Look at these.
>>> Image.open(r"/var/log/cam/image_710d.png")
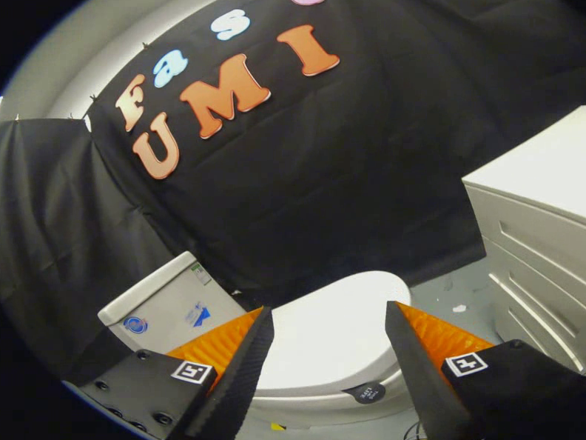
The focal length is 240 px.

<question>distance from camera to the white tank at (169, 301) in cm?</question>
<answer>50</answer>
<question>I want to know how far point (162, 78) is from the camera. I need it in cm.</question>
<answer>100</answer>
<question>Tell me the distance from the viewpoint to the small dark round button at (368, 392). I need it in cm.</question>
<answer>23</answer>
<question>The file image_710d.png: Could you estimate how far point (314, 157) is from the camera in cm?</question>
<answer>98</answer>
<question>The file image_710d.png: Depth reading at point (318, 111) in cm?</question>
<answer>91</answer>
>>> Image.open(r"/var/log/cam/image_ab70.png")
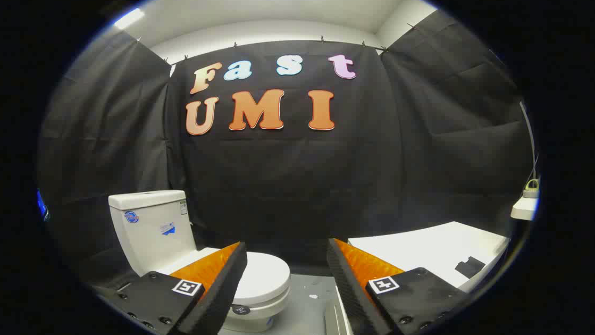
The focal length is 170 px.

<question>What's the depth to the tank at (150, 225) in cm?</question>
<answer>43</answer>
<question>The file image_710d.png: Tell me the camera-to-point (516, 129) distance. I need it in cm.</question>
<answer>64</answer>
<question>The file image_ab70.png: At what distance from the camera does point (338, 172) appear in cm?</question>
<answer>110</answer>
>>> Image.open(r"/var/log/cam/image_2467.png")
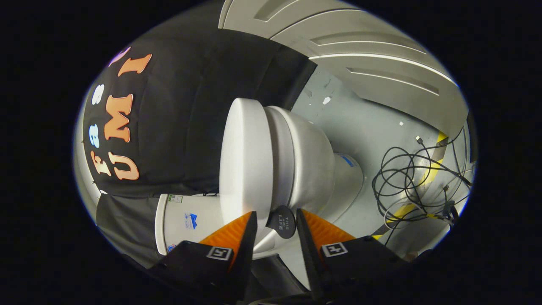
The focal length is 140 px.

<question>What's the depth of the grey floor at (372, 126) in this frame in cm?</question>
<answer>37</answer>
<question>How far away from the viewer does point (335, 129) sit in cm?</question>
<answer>52</answer>
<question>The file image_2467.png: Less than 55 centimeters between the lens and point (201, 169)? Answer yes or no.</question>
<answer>no</answer>
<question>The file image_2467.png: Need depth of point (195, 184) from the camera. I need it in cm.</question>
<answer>114</answer>
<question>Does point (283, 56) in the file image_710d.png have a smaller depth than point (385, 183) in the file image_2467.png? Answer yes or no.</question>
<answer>no</answer>
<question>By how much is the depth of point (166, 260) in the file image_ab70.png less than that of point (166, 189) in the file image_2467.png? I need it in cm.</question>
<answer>56</answer>
